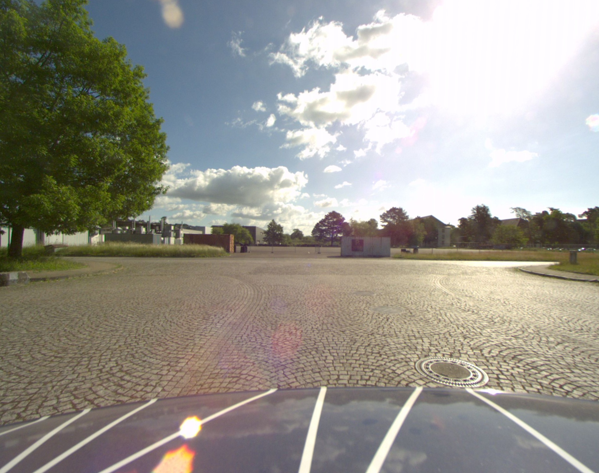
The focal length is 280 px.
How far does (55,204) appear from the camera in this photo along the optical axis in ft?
40.4

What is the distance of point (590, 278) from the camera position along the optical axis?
11568mm

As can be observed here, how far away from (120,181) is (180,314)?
44.3 ft

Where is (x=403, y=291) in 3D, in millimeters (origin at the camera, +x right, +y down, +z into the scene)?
(3600, 1867, 9336)

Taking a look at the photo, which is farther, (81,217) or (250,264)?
(250,264)

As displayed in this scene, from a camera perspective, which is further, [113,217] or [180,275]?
[113,217]

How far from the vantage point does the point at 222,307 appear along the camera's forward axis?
24.3 feet

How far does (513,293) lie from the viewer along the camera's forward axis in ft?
28.6

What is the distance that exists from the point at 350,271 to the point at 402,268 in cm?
413

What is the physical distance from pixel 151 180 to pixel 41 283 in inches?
324

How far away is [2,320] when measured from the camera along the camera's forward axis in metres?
6.03

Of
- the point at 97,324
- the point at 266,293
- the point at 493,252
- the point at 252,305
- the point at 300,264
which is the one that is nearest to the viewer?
the point at 97,324

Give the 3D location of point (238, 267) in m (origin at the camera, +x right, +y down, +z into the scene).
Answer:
(-3.85, 2.02, 18.83)

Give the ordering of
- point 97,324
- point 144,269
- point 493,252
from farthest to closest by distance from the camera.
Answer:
point 493,252 > point 144,269 > point 97,324

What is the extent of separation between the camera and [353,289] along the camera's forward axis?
32.4ft

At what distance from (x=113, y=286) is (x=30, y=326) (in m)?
5.17

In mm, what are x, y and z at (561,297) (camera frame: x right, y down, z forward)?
(7776, 1813, 7644)

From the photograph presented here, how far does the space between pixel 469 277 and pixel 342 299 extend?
8.56 m

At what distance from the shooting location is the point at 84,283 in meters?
11.3

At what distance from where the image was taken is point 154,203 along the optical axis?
20.9 metres

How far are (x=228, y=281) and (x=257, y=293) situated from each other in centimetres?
309

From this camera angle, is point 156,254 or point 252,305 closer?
point 252,305

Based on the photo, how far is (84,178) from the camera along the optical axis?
55.8ft
